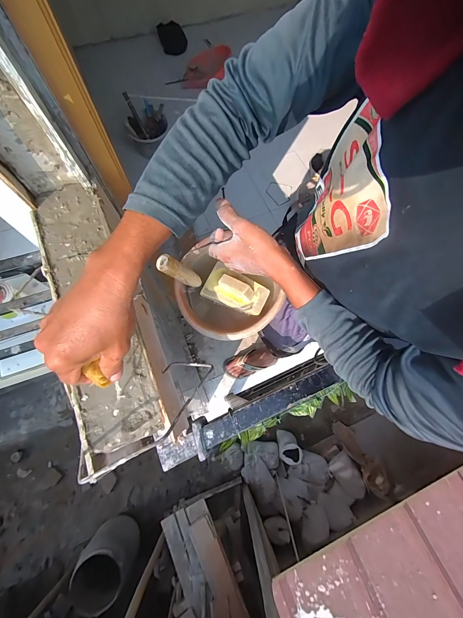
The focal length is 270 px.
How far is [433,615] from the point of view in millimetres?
964

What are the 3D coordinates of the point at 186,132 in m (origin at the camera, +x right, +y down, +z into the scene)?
(-0.046, -0.183, 0.263)

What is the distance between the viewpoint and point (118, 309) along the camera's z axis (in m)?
0.26

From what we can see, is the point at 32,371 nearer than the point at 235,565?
Yes

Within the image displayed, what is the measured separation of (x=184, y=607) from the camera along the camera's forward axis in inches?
77.12

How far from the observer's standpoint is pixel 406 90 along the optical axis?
15.9cm

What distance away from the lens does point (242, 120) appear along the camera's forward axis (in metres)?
0.28

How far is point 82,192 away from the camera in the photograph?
0.48 meters

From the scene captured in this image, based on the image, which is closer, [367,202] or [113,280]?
[367,202]

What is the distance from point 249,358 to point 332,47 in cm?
120.5

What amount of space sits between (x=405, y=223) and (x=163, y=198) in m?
0.21

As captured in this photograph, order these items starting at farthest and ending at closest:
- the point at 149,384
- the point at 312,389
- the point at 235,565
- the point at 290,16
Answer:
the point at 235,565, the point at 312,389, the point at 149,384, the point at 290,16

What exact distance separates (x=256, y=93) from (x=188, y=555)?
268.7 cm

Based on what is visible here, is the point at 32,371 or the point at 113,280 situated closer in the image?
the point at 113,280

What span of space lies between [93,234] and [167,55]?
2339mm

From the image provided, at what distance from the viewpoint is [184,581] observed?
2.05 meters

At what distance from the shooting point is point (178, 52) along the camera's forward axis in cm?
195.0

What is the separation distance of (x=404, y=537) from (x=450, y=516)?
0.654ft

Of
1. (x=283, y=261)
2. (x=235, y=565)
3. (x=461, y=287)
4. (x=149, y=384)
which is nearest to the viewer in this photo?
(x=461, y=287)

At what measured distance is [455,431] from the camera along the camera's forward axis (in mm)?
236

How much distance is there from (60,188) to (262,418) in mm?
557

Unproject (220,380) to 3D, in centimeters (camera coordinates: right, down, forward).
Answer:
(-5.3, 34.4, 136.8)

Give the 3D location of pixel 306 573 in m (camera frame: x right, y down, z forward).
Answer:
(0.259, 0.907, 1.003)
